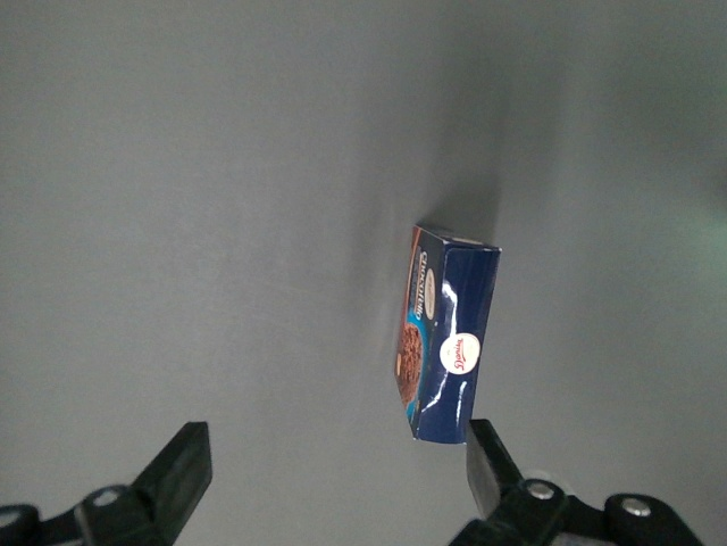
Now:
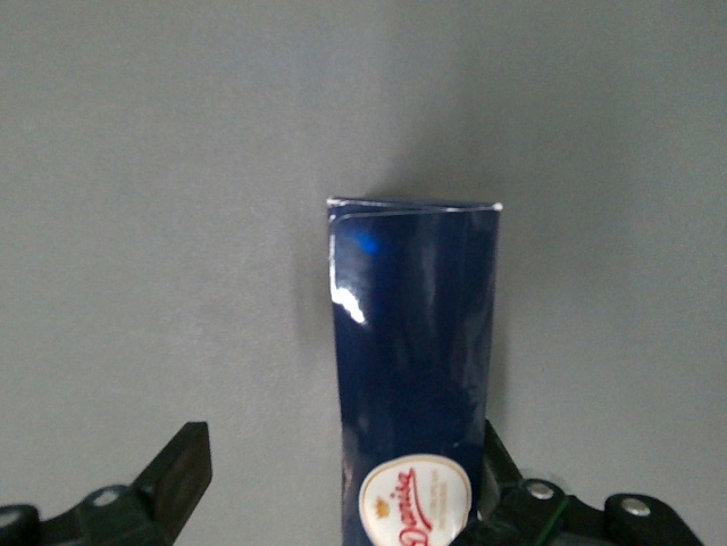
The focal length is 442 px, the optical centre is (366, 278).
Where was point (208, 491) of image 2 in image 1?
[313, 378]
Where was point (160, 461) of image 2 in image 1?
on the gripper
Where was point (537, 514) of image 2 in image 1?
on the gripper
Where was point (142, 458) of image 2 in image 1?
[276, 356]
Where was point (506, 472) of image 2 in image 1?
on the gripper
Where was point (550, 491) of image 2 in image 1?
on the gripper
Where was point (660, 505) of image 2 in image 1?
on the gripper
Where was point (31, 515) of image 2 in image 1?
on the gripper
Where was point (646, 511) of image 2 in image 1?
on the gripper
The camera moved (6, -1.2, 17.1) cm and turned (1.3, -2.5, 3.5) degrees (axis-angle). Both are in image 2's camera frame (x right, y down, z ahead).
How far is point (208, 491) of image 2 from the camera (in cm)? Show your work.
In image 1: (313, 378)
Lens distortion: small
Corrected for the turn = (313, 378) rotated by (-1.3, 2.5, -3.5) degrees = (339, 391)
Shift in x = 339 − 208 = 131 px
Pixels from centre = 339 − 366 = -27 px
Depth = (focal length × move right − pixels from centre × move ahead) / shift = (442 × 6 − (-27) × 17.1) / 131 = (2652 − (-461.7)) / 131 = 3113.7 / 131 = 23.8 cm
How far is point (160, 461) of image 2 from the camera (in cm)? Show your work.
In image 1: it moves with the camera, so can't triangulate
Depth by eye ≈ 12.1 cm
